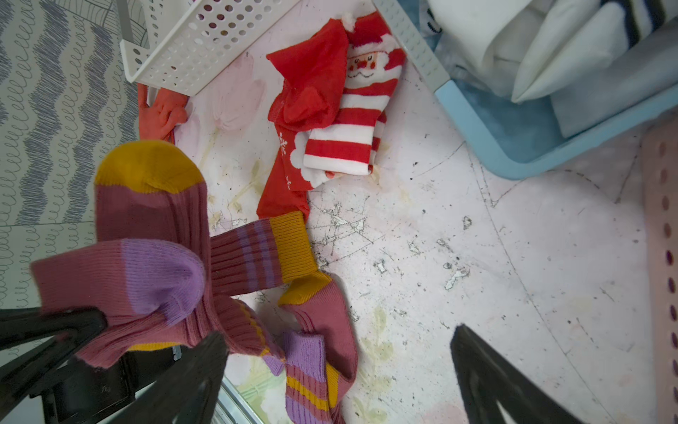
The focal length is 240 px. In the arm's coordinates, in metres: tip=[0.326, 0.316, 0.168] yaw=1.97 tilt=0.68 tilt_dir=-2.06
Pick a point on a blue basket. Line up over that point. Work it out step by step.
Blue basket: pixel (516, 140)
Going straight down, the gripper lands at: (408, 271)
Error right in the picture ≈ 0.086 m
Error up in the picture ≈ 0.105 m
Picture right, in the arm's axes = (cos(yaw), sin(yaw)) = (cos(1.97), sin(1.97)) = (-0.389, 0.921)
Picture up, in the arm's axes = (-sin(yaw), cos(yaw)) = (-0.921, -0.389)
Move = error right * picture right + error up * picture up = 0.086 * (-0.389, 0.921) + 0.105 * (-0.921, -0.389) = (-0.130, 0.038) m
Goal = tip + move = (0.326, 0.316) + (-0.130, 0.038) = (0.196, 0.354) m
Distance to move = sqrt((-0.130)^2 + 0.038^2) = 0.135 m
Lined up already (within 0.02 m)? 0.135 >= 0.02, so no
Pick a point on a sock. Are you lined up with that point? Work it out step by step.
Sock: pixel (340, 145)
Going straight down, the gripper lands at: (408, 271)
Error right in the picture ≈ -0.056 m
Error up in the picture ≈ 0.112 m
Picture right, in the arm's axes = (cos(yaw), sin(yaw)) = (cos(1.97), sin(1.97)) = (-0.389, 0.921)
Picture up, in the arm's axes = (-sin(yaw), cos(yaw)) = (-0.921, -0.389)
Move = error right * picture right + error up * picture up = -0.056 * (-0.389, 0.921) + 0.112 * (-0.921, -0.389) = (-0.081, -0.095) m
Goal = tip + move = (0.326, 0.316) + (-0.081, -0.095) = (0.245, 0.221) m
Distance to move = sqrt((-0.081)^2 + (-0.095)^2) = 0.125 m
Lined up (within 0.02 m)? 0.125 >= 0.02, so no
